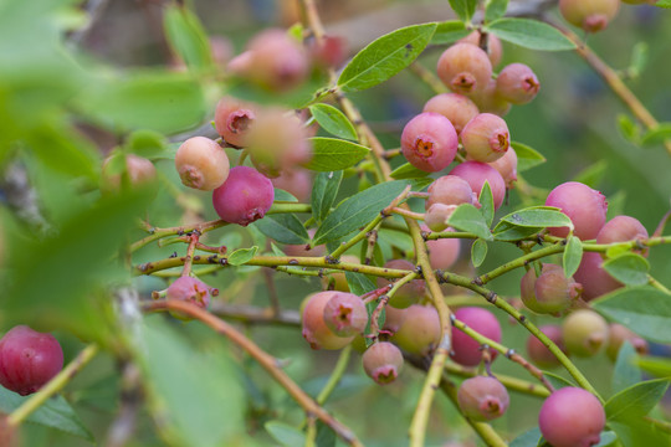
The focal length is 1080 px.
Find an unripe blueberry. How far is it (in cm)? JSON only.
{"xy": [579, 209], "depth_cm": 19.7}
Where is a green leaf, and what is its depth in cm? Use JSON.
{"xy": [358, 210], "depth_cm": 20.6}
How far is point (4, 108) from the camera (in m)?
0.139
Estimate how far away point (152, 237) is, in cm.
19.8
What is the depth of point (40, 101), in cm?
14.0
